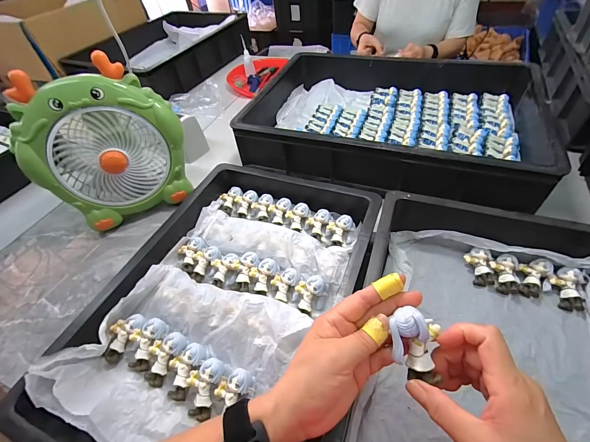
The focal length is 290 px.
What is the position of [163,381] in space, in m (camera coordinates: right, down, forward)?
(-0.165, 0.201, 0.364)

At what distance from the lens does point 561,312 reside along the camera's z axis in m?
0.398

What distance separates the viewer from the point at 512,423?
0.191 metres

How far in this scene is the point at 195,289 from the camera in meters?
0.404

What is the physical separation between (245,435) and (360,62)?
825 millimetres

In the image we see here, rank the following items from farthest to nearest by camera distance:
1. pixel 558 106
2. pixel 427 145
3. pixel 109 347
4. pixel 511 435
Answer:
pixel 558 106, pixel 427 145, pixel 109 347, pixel 511 435

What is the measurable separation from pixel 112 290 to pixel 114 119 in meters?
0.360

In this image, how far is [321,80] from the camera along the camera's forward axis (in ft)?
2.728

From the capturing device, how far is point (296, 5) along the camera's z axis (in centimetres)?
220.6

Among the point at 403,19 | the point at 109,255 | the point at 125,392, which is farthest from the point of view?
the point at 403,19

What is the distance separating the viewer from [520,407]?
19.3cm

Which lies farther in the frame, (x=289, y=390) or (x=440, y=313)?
(x=440, y=313)

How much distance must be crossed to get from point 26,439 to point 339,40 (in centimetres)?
249.5

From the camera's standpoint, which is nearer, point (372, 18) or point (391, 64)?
point (391, 64)

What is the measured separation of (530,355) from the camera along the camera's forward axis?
1.192ft

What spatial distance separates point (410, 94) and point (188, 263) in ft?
2.190

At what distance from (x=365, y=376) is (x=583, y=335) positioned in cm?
33.2

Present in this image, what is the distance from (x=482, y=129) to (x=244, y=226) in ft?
1.785

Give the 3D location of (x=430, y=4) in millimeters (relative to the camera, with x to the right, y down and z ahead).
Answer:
(455, -730, 978)

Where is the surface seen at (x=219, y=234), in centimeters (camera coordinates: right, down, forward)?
(-12.7, 2.3, 48.6)

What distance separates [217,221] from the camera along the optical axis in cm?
50.4

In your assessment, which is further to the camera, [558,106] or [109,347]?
[558,106]

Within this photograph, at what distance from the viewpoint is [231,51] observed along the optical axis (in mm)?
1174
